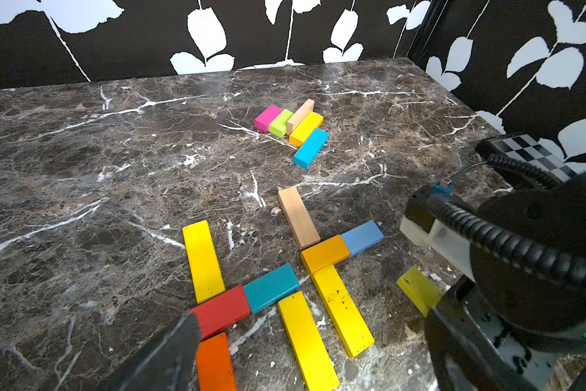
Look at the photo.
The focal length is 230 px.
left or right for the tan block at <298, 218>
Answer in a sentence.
To line up with the tan block at <298, 218>, the gripper must shift left.
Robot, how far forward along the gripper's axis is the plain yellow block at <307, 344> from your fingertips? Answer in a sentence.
Along the gripper's pointing direction, the plain yellow block at <307, 344> lies ahead of the fingertips by 8.5 centimetres.
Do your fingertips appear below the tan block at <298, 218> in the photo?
Yes.
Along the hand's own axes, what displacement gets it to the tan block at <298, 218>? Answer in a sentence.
The fingertips will meet the tan block at <298, 218> after a gripper-frame move of 1.4 centimetres left, 9.7 centimetres down and 21.3 centimetres forward.
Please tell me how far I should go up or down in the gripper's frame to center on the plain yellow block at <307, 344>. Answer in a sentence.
The TCP, moving up or down in the gripper's own frame to center on the plain yellow block at <307, 344>, needs to go 15.7 centimetres down.
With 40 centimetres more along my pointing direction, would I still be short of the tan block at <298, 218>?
No.
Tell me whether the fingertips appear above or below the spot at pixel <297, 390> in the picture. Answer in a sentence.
The fingertips appear above the spot at pixel <297, 390> in the picture.
